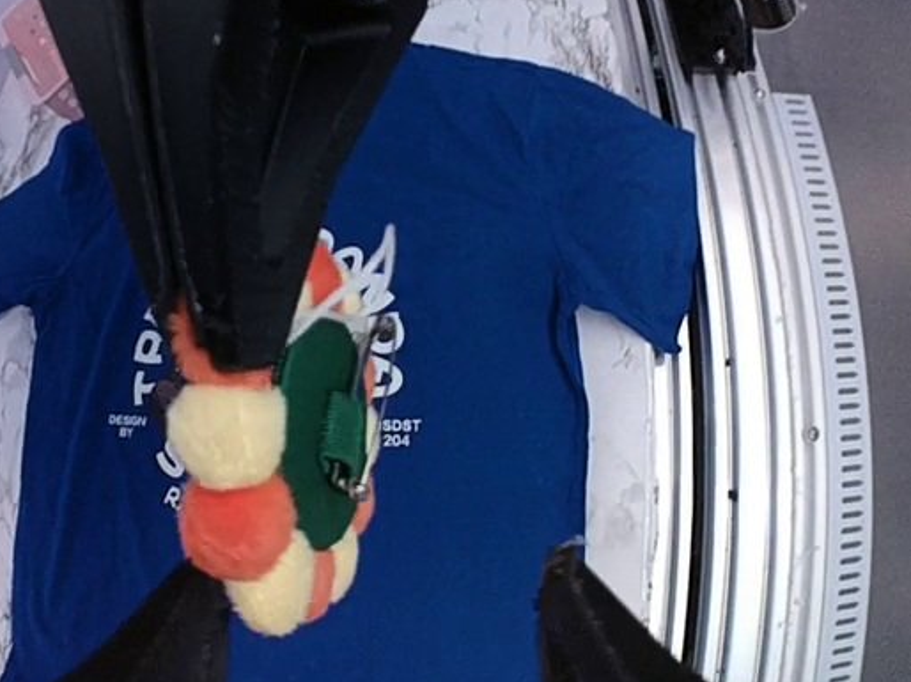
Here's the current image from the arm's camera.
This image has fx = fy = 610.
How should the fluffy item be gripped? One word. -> Gently
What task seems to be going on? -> Gripper moving a pom-pom accessory over a shirt
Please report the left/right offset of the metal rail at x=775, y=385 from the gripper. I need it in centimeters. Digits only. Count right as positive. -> 27.3
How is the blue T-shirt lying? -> Spread out flat
